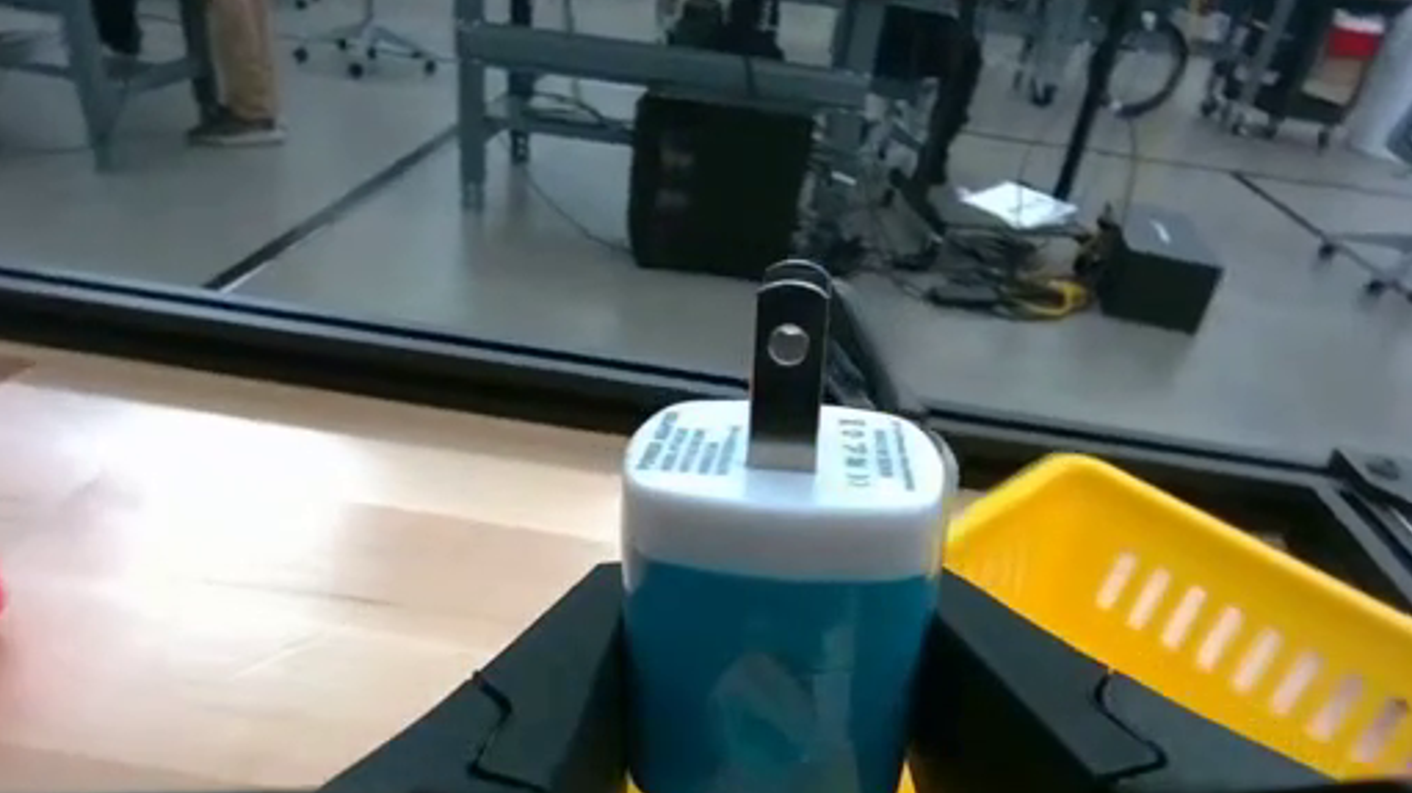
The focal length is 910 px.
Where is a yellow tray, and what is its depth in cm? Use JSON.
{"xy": [1181, 603], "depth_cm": 18.2}
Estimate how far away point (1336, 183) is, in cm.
415.8
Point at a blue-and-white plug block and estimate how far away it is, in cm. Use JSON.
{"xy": [788, 490], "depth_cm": 8.1}
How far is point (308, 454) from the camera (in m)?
0.258
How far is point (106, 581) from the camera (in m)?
0.208
